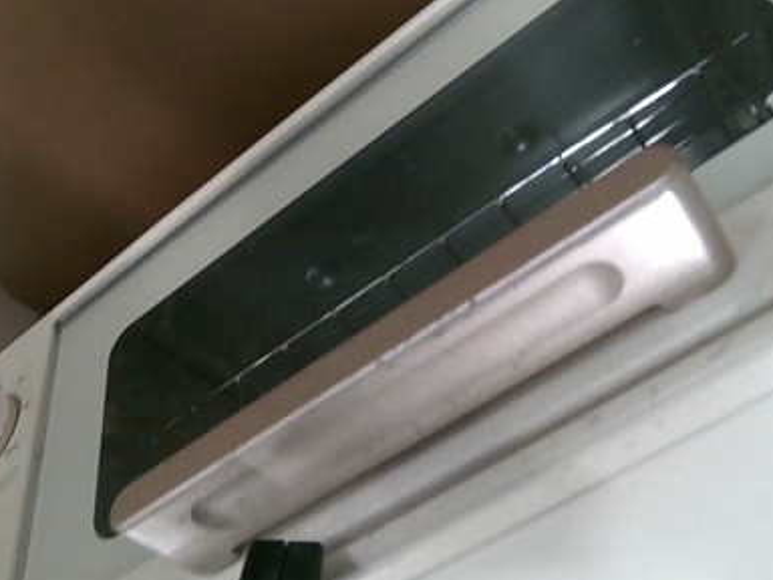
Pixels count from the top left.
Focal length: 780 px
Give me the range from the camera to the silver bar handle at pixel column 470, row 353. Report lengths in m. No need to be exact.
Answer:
The depth is 0.14 m.
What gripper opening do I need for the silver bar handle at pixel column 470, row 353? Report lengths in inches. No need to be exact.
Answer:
Roughly 1 in.
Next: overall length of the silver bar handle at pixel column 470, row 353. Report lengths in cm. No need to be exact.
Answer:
Roughly 13 cm.
